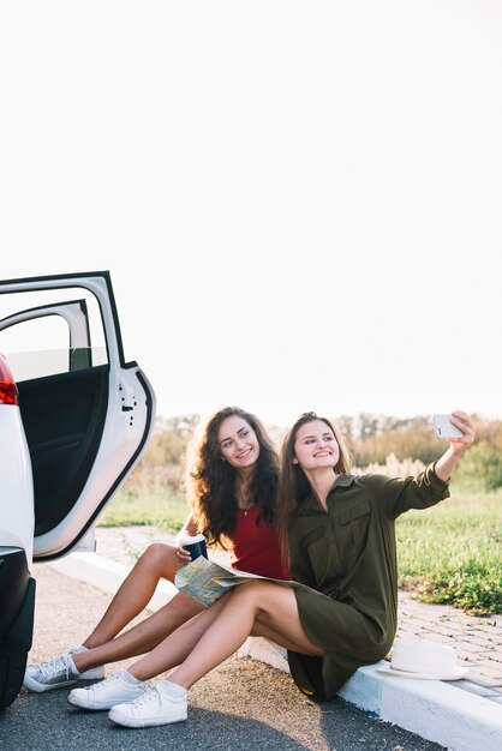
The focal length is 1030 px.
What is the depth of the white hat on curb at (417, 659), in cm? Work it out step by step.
Edges: (380, 667), (463, 677)
Real size ≈ 32.2 cm
Apparent size = √((463 − 380)² + (677 − 667)²) = 84 px
Depth = focal length × real size ÷ apparent size = 1030 × 32.2 ÷ 84 = 394.8 cm
